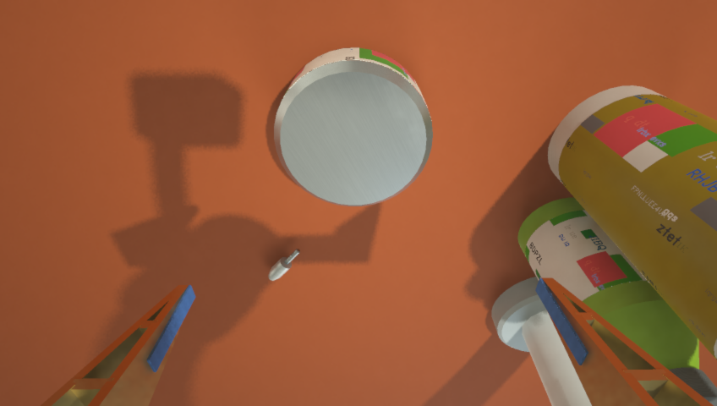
- Need depth of the plug at x=282, y=266 from the camera.
- 10.6 in.
- Need depth of the can at x=353, y=128 from the camera.
- 6.9 in.
- Need depth of the surface at x=368, y=39 from the camera.
- 7.2 in.
- Need depth of the bottle at x=610, y=287 from the camera.
- 7.2 in.
